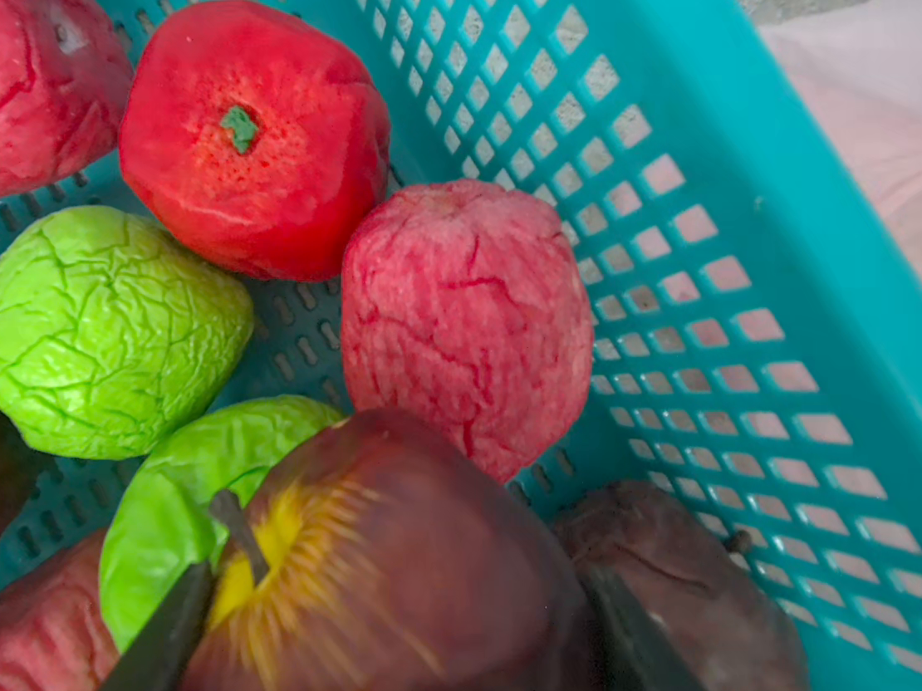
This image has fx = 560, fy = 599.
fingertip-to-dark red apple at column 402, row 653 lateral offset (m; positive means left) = 0.003
